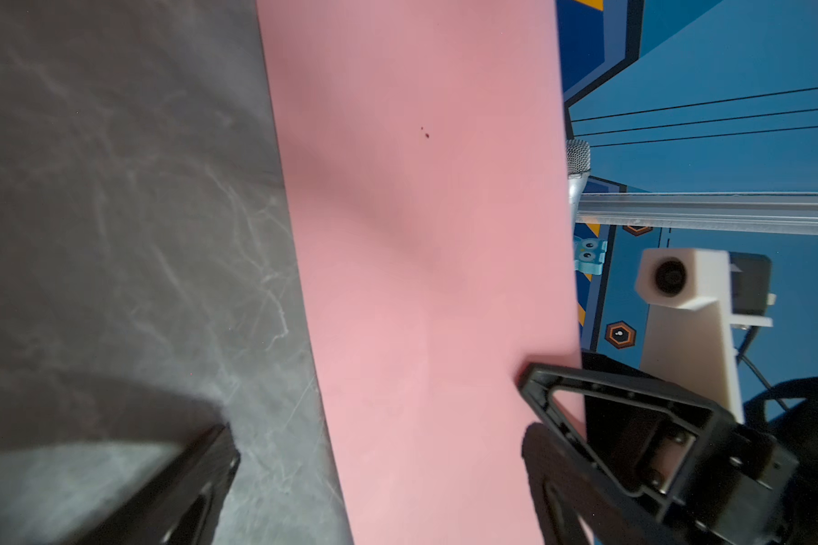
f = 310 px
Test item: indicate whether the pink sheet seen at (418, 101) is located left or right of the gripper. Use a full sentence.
To bring the tool in line with the pink sheet seen at (418, 101), nudge it right.
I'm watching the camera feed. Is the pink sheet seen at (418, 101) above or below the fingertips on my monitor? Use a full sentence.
The pink sheet seen at (418, 101) appears above the fingertips in the picture.
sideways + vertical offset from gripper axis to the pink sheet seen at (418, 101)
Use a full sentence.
In the gripper frame, pointing the fingers straight at the pink sheet seen at (418, 101) calls for a shift of 0.6 inches to the right and 3.5 inches up.
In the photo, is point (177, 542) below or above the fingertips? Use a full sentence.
In the photo, point (177, 542) is below the fingertips.
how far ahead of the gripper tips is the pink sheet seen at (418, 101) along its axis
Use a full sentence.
The axial distance from the jaws to the pink sheet seen at (418, 101) is 3.2 inches.
